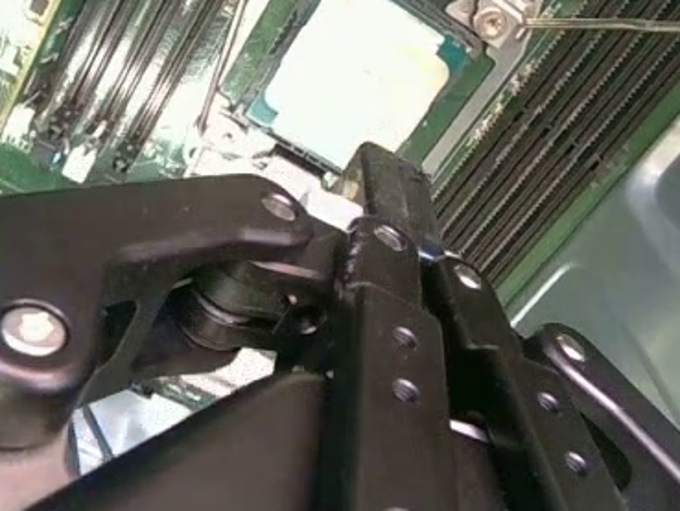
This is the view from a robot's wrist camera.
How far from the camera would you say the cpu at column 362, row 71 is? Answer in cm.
21.0 cm
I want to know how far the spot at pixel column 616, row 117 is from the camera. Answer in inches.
8.9 in
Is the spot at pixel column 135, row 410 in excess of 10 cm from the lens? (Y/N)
Y
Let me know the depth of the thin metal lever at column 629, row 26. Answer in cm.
20.7 cm
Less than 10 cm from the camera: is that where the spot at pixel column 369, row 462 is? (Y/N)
Y
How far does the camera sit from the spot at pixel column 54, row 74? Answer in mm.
212 mm
